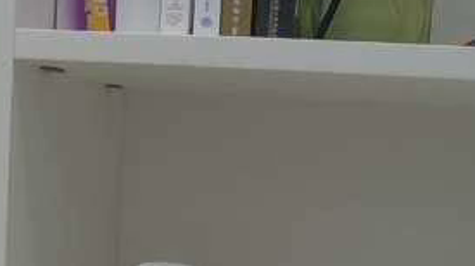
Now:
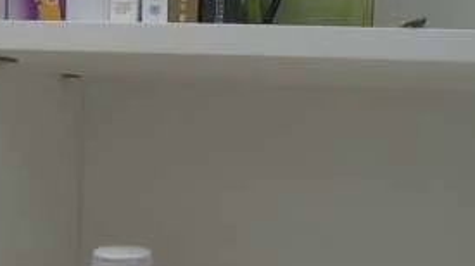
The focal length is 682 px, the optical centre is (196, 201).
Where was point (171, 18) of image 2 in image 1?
[223, 30]
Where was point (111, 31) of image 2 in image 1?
[159, 44]
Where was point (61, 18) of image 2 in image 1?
[110, 28]
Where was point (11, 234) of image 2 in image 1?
[52, 246]
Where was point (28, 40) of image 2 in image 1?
[76, 51]
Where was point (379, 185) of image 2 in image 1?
[426, 205]
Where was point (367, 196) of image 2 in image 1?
[413, 215]
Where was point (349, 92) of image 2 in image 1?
[398, 109]
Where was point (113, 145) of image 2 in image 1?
[153, 157]
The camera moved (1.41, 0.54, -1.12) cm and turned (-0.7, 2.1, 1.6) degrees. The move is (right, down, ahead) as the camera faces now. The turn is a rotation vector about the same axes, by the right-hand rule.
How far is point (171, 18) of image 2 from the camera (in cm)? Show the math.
Same point in image 1: (223, 30)
Lens distortion: small
With the camera's turn undone = (223, 30) rotated by (0.7, -2.1, -1.6) degrees = (193, 21)
Disparity in x = 193 − 171 = 22 px
Pixels from centre = 193 − 196 = -3 px
Depth = (focal length × move right − pixels from centre × move ahead) / disparity = (682 × 1.41 − (-3) × (-1.12)) / 22 = (961.62 − 3.36) / 22 = 958.26 / 22 = 43.6 cm
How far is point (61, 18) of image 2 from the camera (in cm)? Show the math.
Same point in image 1: (110, 28)
Lens distortion: small
With the camera's turn undone = (110, 28) rotated by (0.7, -2.1, -1.6) degrees = (79, 21)
Disparity in x = 79 − 61 = 18 px
Pixels from centre = 79 − 196 = -117 px
Depth = (focal length × move right − pixels from centre × move ahead) / disparity = (682 × 1.41 − (-117) × (-1.12)) / 18 = (961.62 − 131.04) / 18 = 830.58 / 18 = 46.1 cm
